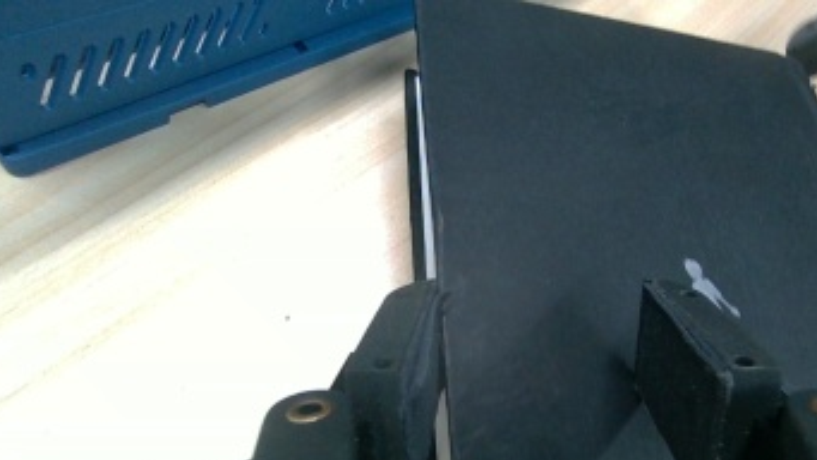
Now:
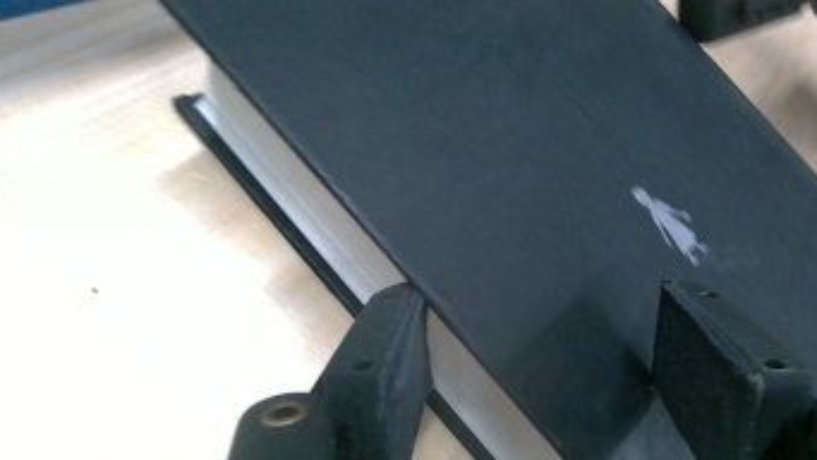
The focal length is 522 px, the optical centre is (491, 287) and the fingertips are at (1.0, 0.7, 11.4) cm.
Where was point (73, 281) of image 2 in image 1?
[270, 309]
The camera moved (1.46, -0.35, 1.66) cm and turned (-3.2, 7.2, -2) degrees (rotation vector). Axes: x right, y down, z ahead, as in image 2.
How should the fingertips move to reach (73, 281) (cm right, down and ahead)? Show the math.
In image 1: (270, 309)
Lens distortion: small
Corrected for the turn = (270, 309) rotated by (3.2, -7.2, 2) degrees = (188, 271)
Parallax in x = 188 − 73 = 115 px
Pixels from centre = 188 − 491 = -303 px
Depth = (focal length × move right − pixels from centre × move ahead) / parallax = (522 × 1.46 − (-303) × 1.66) / 115 = (762.12 − (-502.98)) / 115 = 1265.1 / 115 = 11.0 cm
Right of the camera = (x − centre x) × depth / focal length = (73 − 491) × 11.0 / 522 = -8.8 cm
Down from the camera = (y − centre y) × depth / focal length = (281 − 287) × 11.0 / 522 = -0.1 cm
Offset = (right, down, depth) − fingertips = (-8.8, -0.1, 11.0) − (1.0, 0.7, 11.4) = (-9.8, -0.8, -0.4) cm
Between the fingers? no
